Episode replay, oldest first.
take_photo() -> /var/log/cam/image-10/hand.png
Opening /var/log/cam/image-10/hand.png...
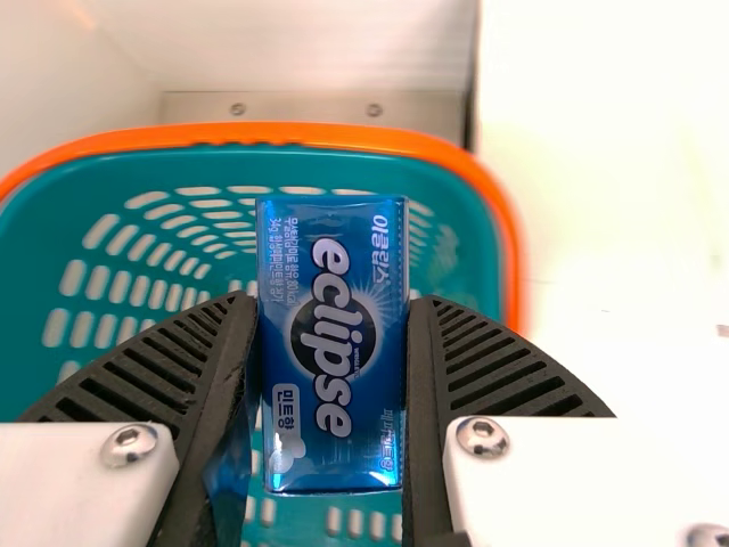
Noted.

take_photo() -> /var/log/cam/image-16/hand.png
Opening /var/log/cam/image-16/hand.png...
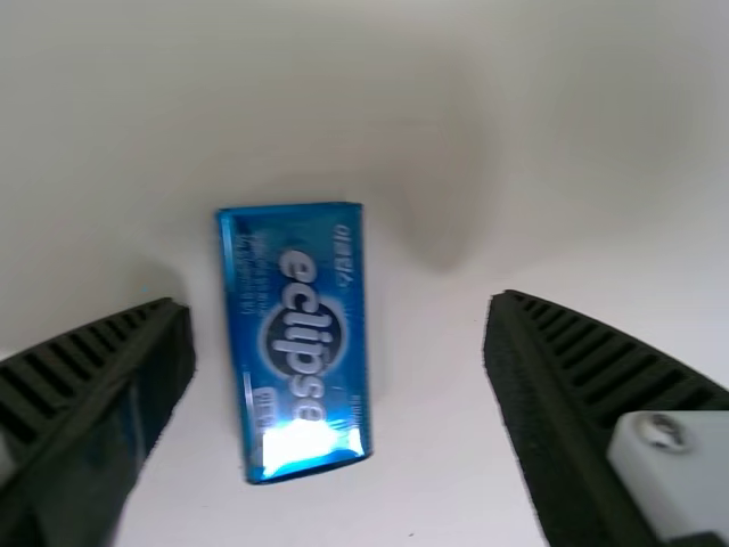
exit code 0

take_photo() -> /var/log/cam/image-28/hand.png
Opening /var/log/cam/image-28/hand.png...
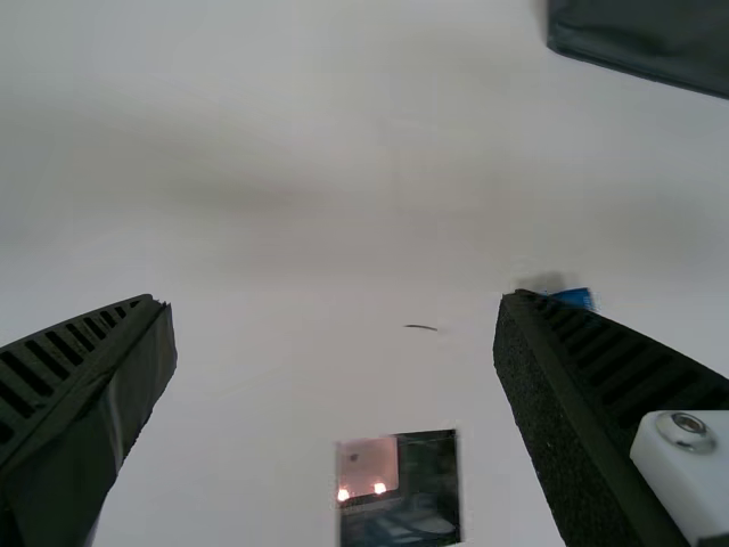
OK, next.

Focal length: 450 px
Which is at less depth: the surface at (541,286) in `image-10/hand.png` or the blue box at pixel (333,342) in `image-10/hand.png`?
That's the blue box at pixel (333,342) in `image-10/hand.png`.
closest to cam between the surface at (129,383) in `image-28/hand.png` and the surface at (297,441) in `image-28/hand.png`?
Should be the surface at (129,383) in `image-28/hand.png`.
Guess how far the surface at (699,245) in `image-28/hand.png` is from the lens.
Maybe 0.345 metres.
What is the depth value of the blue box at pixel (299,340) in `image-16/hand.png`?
I'd estimate 0.115 metres.
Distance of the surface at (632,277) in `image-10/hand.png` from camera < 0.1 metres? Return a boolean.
false
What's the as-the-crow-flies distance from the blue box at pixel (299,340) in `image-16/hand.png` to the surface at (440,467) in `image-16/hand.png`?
It comes to 0.078 metres.
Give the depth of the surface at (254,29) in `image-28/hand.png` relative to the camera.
Somewhere near 0.233 metres.
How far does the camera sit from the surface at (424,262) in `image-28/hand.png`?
It's roughly 0.252 metres from the lens.
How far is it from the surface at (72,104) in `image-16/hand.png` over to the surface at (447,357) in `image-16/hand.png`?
approx 0.124 metres
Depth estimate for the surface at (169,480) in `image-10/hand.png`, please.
Its depth is about 0.063 metres.
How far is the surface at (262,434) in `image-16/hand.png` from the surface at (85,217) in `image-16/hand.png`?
About 0.070 metres, straight-line.
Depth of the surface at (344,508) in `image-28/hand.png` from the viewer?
Its depth is about 0.216 metres.
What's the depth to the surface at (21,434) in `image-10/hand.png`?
About 0.065 metres from the camera.
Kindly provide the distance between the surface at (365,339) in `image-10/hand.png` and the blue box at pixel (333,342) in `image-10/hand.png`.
About 0.008 metres apart.
